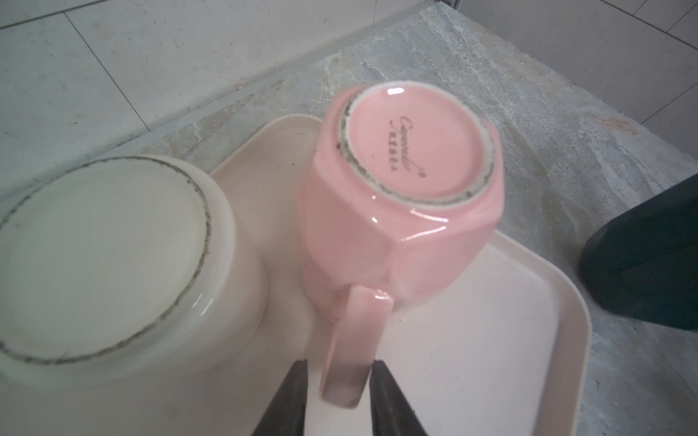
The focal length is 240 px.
| estimated 3D distance, the white cup near (101, 263) to the pink mug near (408, 158) (mm) | 104 |
| direct distance pixel (532, 336)–pixel (94, 157) (mm) | 361 |
| pixel (337, 362) / pixel (188, 352) distance (mm) | 51 |
